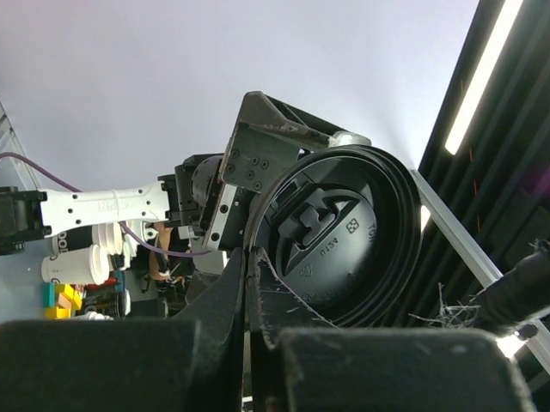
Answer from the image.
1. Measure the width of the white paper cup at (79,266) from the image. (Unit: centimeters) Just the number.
7.1
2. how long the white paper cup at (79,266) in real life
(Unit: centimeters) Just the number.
14.0
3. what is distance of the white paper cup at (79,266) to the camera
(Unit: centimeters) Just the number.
80.0
